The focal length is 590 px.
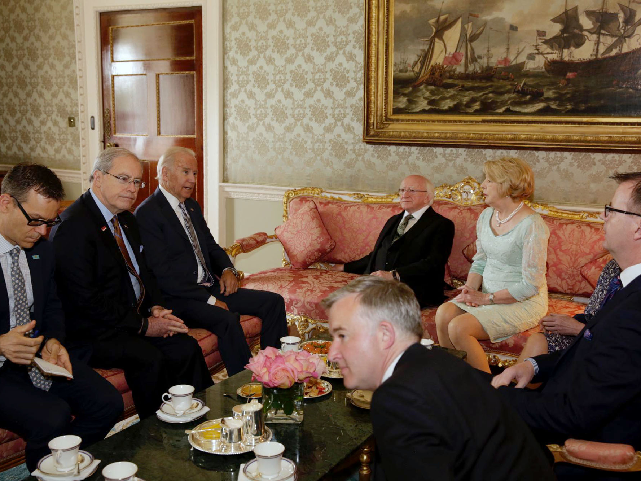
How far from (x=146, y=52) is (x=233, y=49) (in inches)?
41.5

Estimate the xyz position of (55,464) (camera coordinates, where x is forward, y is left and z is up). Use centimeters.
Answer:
(178, 79, -67)

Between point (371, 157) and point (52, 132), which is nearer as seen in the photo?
point (371, 157)

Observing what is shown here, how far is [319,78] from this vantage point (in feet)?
17.3

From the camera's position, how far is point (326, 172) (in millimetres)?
5363

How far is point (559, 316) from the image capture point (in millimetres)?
2790

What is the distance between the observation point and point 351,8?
5000 millimetres

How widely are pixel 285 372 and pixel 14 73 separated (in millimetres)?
6716

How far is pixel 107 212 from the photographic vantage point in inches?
122

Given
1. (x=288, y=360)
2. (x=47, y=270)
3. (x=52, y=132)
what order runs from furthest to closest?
(x=52, y=132)
(x=47, y=270)
(x=288, y=360)

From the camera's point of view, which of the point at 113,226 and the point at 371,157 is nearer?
the point at 113,226

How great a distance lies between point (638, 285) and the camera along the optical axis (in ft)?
6.11

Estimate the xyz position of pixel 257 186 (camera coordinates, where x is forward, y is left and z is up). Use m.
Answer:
(5.66, 0.60, 0.51)

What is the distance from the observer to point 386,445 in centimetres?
123

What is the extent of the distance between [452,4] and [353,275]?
2232 millimetres

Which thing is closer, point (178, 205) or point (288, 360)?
point (288, 360)

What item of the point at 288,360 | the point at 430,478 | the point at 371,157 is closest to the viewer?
the point at 430,478

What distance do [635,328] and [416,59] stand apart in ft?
11.4

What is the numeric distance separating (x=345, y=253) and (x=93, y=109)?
3.60 meters

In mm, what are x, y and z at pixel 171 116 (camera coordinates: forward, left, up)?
(6076, 1525, 1271)

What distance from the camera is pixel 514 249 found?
3434 mm

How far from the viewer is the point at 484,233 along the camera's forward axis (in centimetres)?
362

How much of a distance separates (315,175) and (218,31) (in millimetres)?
1675
